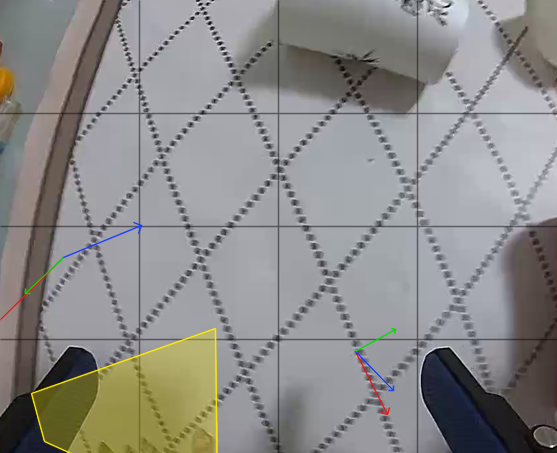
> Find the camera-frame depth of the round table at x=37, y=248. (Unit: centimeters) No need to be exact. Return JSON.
{"estimate_cm": 22}
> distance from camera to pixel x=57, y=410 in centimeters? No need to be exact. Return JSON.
{"estimate_cm": 8}
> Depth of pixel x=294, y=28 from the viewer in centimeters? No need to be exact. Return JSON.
{"estimate_cm": 18}
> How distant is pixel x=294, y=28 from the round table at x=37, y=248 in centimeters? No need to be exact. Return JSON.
{"estimate_cm": 19}
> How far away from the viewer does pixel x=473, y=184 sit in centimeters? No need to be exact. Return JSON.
{"estimate_cm": 19}
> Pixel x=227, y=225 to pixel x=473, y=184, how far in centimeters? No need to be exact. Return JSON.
{"estimate_cm": 13}
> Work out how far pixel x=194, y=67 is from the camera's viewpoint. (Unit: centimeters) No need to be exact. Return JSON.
{"estimate_cm": 22}
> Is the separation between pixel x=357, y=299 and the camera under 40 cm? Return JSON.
{"estimate": true}
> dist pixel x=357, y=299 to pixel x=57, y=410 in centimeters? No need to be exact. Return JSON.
{"estimate_cm": 15}
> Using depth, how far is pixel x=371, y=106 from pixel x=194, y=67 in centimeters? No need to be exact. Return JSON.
{"estimate_cm": 10}
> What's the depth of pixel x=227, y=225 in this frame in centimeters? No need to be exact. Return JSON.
{"estimate_cm": 21}
